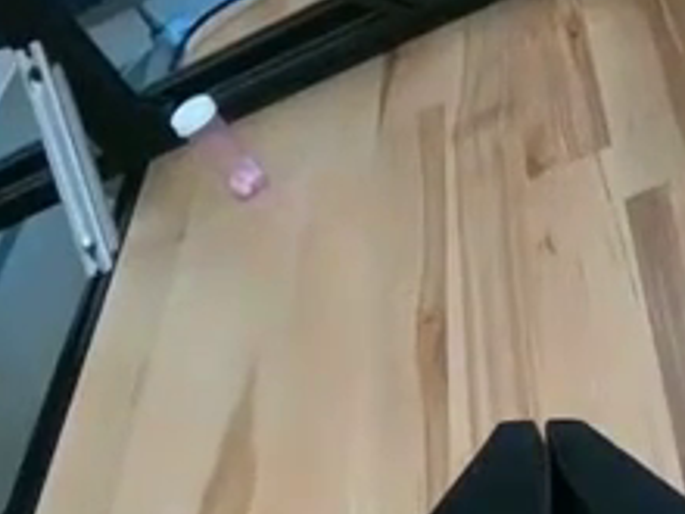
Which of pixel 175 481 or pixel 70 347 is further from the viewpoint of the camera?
pixel 70 347

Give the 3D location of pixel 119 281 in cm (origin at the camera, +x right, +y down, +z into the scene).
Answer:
(-12.9, 1.5, 61.6)

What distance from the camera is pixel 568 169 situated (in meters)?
0.47

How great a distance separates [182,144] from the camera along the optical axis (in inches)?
27.46

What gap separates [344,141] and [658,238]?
23.3 centimetres

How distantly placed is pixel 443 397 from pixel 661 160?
5.64 inches

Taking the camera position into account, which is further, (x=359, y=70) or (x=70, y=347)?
(x=359, y=70)

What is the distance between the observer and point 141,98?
686 millimetres

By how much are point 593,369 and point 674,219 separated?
0.255ft

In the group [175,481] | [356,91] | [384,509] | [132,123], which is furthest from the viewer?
[132,123]

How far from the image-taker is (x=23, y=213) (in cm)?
75.7

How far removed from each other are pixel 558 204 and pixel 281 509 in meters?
0.18

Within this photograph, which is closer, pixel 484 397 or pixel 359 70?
pixel 484 397

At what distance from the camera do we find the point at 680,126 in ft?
1.46

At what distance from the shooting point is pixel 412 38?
0.63m

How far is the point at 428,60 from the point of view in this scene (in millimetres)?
601

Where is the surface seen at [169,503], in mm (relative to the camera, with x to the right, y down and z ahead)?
(-75, 109, 455)

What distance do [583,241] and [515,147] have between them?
3.46 inches

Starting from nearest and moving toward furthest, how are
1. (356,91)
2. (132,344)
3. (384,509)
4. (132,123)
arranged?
(384,509) < (132,344) < (356,91) < (132,123)

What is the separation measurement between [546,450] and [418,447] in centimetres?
30.9

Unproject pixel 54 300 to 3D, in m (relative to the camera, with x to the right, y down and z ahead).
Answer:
(-0.174, 0.027, 0.644)

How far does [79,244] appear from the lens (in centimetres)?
64.8

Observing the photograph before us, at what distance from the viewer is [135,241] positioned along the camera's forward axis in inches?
25.13
